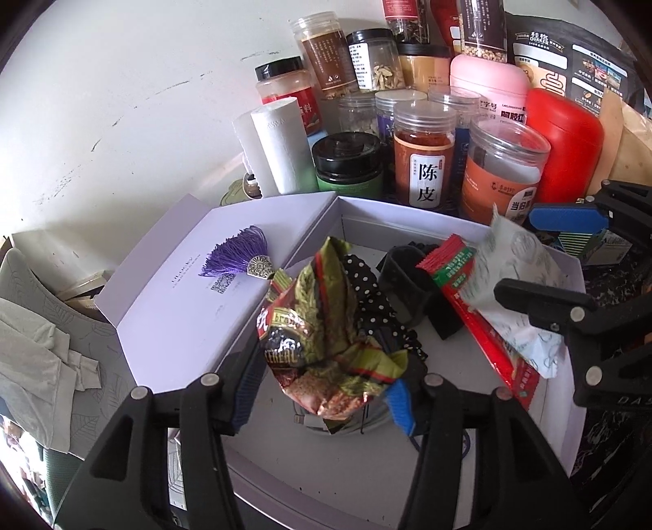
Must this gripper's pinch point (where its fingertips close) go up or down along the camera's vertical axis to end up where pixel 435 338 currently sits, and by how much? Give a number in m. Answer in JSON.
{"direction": "down", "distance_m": 0.023}

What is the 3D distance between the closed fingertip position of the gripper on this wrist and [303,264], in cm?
5.6

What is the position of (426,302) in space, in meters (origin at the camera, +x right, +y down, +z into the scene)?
(0.068, 0.026, 0.154)

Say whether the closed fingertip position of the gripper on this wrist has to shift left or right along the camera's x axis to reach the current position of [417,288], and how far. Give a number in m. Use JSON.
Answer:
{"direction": "right", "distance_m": 0.062}

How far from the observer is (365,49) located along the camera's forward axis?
20.5cm

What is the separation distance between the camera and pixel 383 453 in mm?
126

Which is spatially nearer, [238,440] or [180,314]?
[238,440]

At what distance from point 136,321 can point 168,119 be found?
29.6cm

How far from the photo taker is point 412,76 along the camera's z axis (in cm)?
23.5

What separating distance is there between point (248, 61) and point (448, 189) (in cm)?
30.7

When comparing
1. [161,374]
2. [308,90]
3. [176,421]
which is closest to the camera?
[176,421]

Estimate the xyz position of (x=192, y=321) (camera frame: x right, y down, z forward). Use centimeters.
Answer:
(-9.7, 4.4, 16.6)

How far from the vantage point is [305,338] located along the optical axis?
0.278 ft

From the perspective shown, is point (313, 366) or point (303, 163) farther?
point (303, 163)

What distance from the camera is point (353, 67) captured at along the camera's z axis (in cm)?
23.7

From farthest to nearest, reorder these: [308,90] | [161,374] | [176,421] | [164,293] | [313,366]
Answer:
[308,90], [164,293], [161,374], [313,366], [176,421]

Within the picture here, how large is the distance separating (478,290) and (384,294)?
66 mm

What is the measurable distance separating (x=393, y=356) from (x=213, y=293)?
0.142 m

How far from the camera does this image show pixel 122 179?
1.096ft

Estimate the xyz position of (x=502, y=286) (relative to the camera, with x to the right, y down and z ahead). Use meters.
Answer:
(0.088, 0.012, 0.099)

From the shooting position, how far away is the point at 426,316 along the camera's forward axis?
176mm

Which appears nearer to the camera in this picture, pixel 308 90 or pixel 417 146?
pixel 417 146

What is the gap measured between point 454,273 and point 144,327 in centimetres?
27.1

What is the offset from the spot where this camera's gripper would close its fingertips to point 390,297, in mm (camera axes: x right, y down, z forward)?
(48, -10, 43)

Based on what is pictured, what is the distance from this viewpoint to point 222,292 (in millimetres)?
172

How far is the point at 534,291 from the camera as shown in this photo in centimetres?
8.1

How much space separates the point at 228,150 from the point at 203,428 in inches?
15.32
